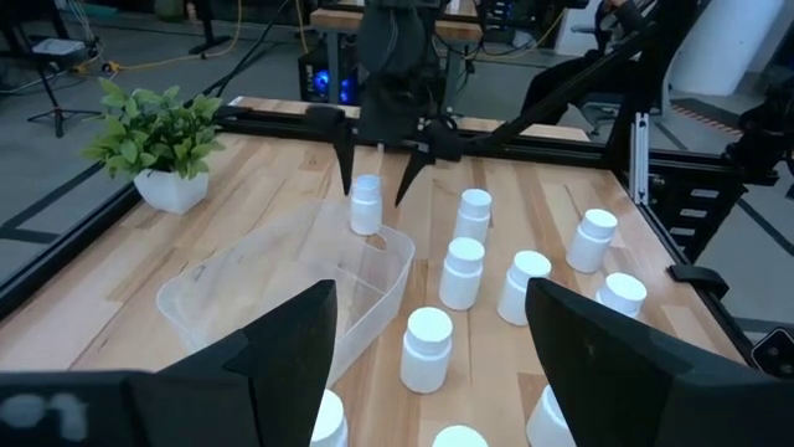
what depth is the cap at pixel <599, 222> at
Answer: 456 mm
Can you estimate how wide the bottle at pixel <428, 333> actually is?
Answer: 38 mm
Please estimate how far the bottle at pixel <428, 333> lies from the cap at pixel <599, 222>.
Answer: 266 mm
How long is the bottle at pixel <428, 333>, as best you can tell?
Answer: 77 mm
